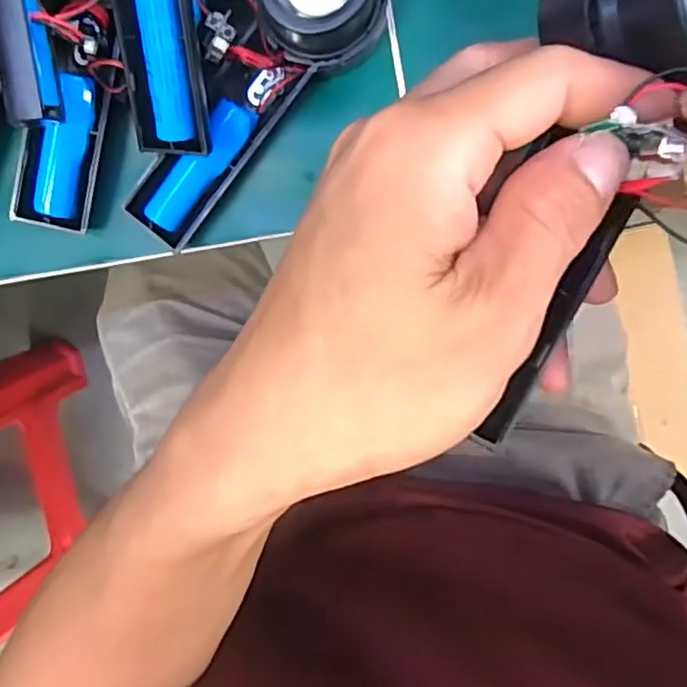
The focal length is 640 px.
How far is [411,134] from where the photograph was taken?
0.14 metres

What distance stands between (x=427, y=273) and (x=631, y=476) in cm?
34.6

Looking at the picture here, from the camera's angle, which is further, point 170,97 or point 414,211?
point 170,97

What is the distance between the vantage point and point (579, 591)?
344 millimetres

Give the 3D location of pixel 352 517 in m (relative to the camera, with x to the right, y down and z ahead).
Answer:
(0.004, 0.094, 0.366)

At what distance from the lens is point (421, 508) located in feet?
1.26

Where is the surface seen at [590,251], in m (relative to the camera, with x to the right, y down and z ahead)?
(0.071, -0.027, 0.187)

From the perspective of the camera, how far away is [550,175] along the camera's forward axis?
0.508 ft

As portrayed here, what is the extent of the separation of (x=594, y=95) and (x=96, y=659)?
23.7cm

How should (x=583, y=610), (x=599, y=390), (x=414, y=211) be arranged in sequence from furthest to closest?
(x=599, y=390), (x=583, y=610), (x=414, y=211)

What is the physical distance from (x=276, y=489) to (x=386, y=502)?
0.767 ft

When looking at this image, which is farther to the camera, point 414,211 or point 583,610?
point 583,610

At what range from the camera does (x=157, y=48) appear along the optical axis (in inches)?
9.59

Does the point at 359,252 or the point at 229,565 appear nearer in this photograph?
the point at 359,252

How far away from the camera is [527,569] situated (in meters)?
0.35

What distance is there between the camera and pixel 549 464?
0.42 m

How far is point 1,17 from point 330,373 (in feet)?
0.67

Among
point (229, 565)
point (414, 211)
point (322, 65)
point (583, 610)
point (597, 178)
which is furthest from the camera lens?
point (583, 610)

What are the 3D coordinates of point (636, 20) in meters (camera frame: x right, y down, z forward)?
(0.077, -0.086, 0.164)

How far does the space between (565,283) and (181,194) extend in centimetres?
18.5

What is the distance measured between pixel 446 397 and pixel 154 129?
0.20m

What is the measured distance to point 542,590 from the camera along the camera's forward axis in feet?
1.11

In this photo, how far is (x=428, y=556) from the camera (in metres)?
0.35
